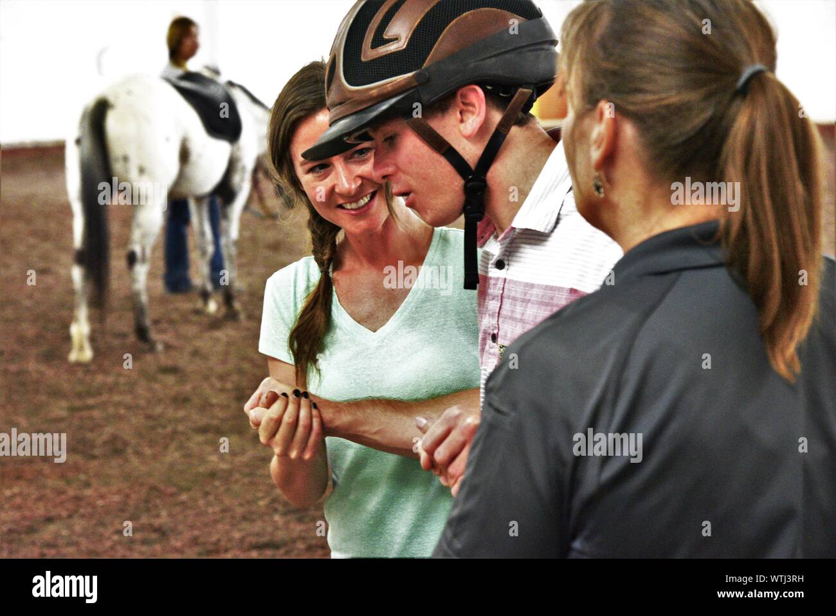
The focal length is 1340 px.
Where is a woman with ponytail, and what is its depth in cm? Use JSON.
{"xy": [359, 340], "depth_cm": 252.7}
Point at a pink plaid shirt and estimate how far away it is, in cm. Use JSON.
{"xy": [537, 262], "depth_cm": 219.4}
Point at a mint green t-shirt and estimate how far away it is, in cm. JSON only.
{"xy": [384, 371], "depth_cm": 251.4}
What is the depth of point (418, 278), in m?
2.546
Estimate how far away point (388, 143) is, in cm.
226.3
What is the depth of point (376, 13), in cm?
222.4
